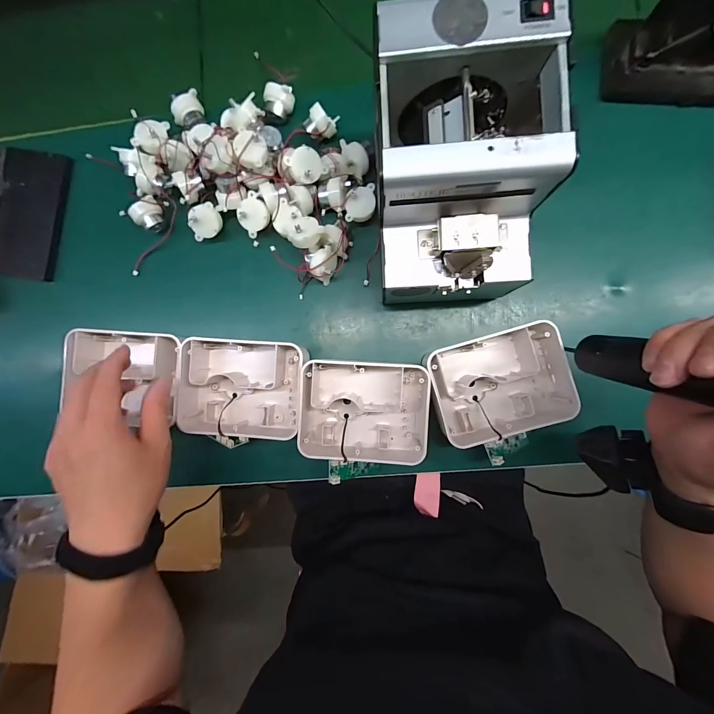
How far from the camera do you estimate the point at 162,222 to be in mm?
361

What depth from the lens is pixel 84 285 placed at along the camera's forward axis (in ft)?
1.31

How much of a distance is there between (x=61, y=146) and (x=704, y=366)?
61.5 centimetres

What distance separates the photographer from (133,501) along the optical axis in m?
0.25

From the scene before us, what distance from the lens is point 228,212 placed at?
34.3 centimetres

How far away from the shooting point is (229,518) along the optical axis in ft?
3.12

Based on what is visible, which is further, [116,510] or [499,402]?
[499,402]

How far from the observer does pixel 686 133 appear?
1.148ft

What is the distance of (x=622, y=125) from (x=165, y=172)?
1.759 ft

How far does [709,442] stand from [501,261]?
0.17 meters

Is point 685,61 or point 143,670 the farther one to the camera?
point 685,61

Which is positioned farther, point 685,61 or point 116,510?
point 685,61

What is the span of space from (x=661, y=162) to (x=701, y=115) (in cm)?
5.4

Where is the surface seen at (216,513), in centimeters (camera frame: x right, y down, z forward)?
(-30.1, 33.6, 68.5)

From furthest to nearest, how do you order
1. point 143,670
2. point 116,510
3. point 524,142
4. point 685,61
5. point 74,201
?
point 74,201 > point 685,61 > point 143,670 > point 116,510 > point 524,142

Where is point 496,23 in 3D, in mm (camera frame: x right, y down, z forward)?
(89, -214, 204)

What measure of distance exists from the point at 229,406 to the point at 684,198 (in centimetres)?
54.9

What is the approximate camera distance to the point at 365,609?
29.7 cm

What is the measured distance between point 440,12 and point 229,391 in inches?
14.27

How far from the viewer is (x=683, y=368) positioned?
177 mm

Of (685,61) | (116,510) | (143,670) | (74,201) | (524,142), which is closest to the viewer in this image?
(524,142)

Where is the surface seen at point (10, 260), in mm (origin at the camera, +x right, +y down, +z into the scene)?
(-410, -115, 377)

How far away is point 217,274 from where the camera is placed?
375mm
